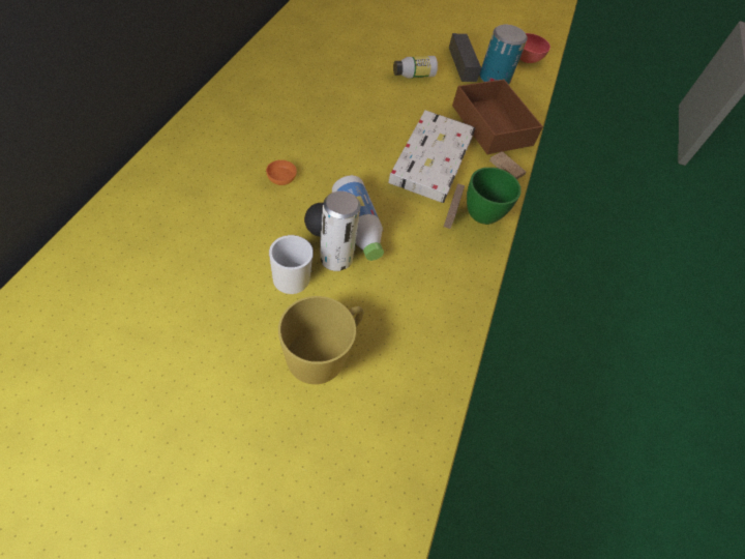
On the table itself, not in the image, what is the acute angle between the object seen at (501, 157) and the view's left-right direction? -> 52 degrees.
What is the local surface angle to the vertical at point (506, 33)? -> 89 degrees.
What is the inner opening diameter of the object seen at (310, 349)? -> 9.4 cm.
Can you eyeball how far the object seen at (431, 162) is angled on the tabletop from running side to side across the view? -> 69 degrees.
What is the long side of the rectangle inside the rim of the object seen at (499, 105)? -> 15.3 cm.
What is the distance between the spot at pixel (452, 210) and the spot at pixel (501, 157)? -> 21.5 cm.
